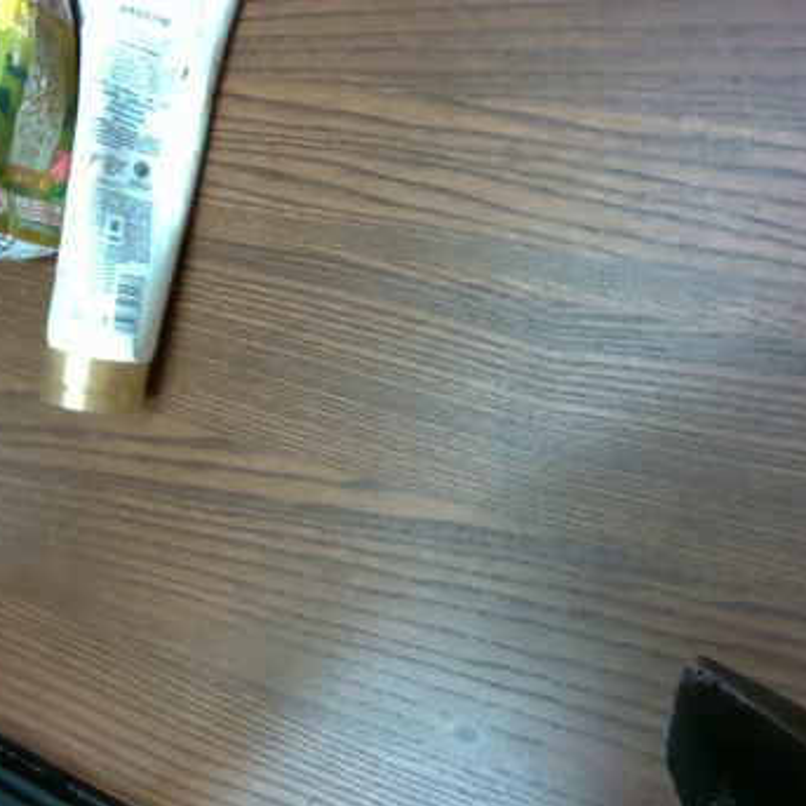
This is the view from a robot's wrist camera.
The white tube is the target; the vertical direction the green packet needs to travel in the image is up.
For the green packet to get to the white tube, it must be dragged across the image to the right.
